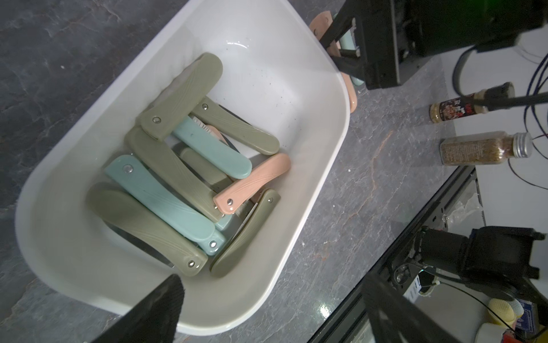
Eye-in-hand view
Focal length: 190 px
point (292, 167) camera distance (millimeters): 220
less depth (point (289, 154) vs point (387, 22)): point (387, 22)
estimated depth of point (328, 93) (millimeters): 206
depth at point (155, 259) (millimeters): 166
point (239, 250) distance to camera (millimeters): 189
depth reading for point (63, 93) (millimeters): 149
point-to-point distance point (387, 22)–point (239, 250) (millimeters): 202
